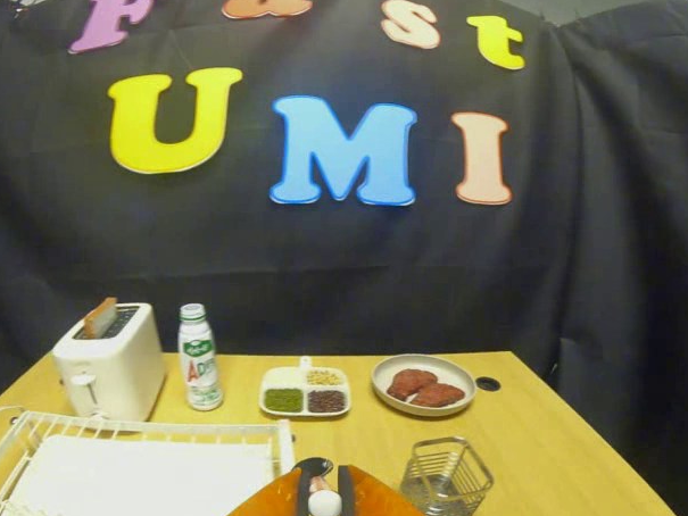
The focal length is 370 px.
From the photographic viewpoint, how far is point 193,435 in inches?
17.40

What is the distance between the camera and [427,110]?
92.0 centimetres

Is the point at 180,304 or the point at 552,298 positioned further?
the point at 552,298

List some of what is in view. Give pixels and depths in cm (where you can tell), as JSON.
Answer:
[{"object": "wire basket", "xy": [447, 482]}, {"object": "spoon", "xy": [322, 498]}, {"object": "plate", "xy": [424, 383], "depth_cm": 63.0}]

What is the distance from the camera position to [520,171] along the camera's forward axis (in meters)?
0.99

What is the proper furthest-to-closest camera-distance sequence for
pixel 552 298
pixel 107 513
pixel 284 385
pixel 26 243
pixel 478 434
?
pixel 552 298 > pixel 26 243 > pixel 284 385 > pixel 478 434 > pixel 107 513

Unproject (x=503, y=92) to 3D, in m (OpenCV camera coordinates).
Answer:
(0.479, -0.608, 0.966)

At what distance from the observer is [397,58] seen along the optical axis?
35.11 inches

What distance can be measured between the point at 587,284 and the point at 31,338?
5.195ft

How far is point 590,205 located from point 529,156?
0.25 metres

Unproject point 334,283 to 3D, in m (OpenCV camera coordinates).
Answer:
(-0.022, 0.070, 0.901)

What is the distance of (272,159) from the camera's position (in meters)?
0.84

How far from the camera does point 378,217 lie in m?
0.91

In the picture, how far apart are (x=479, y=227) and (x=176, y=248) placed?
30.37 inches

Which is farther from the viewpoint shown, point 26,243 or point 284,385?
point 26,243

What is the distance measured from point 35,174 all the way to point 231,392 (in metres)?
0.82

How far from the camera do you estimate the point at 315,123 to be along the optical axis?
86.0 cm

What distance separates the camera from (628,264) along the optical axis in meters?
0.81
